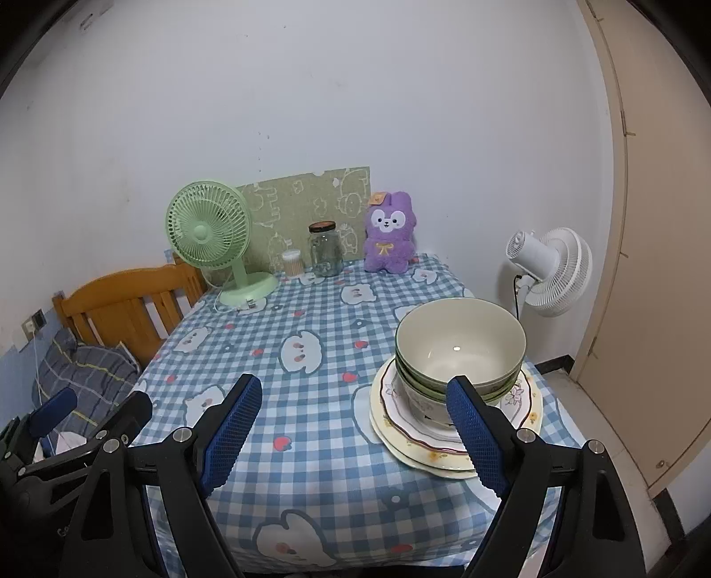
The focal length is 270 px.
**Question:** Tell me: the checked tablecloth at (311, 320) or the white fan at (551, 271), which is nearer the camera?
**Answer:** the checked tablecloth

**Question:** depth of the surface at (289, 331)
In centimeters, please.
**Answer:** 52.8 centimeters

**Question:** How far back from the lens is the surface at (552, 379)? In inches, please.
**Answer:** 44.7 inches

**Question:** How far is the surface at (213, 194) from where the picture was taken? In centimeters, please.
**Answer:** 49.0 centimeters

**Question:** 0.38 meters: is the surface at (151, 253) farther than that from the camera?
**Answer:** yes

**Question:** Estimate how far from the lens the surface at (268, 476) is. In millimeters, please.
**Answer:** 259 millimeters

